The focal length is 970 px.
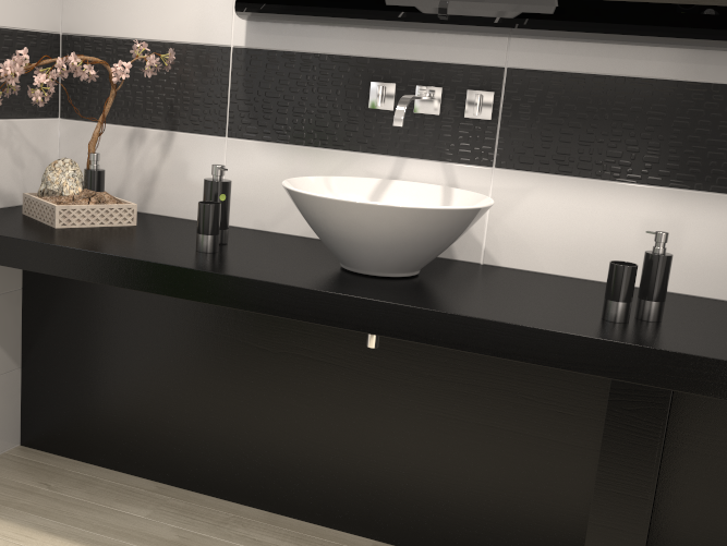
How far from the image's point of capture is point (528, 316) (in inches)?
87.7

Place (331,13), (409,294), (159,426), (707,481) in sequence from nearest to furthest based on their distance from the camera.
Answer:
(409,294)
(707,481)
(331,13)
(159,426)

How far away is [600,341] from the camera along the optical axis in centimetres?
209

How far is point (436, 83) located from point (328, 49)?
1.14 ft

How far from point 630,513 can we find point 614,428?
0.64 feet

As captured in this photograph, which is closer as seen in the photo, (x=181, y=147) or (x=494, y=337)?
(x=494, y=337)

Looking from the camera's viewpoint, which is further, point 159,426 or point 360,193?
point 159,426

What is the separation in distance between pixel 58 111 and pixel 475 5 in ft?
4.94

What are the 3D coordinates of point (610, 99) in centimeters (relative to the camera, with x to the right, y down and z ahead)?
(66, -46, 264)

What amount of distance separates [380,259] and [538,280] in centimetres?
49

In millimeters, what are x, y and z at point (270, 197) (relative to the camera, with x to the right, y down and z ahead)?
(-291, -236, 3028)

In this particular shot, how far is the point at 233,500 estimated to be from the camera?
3033 millimetres

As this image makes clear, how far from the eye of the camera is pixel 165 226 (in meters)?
2.98

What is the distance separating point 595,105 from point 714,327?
0.71m

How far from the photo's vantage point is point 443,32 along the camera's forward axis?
2.72m

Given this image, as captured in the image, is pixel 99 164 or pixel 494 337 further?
pixel 99 164

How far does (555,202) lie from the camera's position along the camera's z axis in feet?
8.95

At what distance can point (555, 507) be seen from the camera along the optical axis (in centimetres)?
267

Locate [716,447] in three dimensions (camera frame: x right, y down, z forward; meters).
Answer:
(0.90, 0.45, 2.50)

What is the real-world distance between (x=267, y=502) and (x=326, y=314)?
955 millimetres

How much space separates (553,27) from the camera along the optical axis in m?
2.53

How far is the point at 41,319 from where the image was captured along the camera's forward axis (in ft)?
10.4

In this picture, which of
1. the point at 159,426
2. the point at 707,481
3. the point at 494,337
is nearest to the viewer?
the point at 494,337
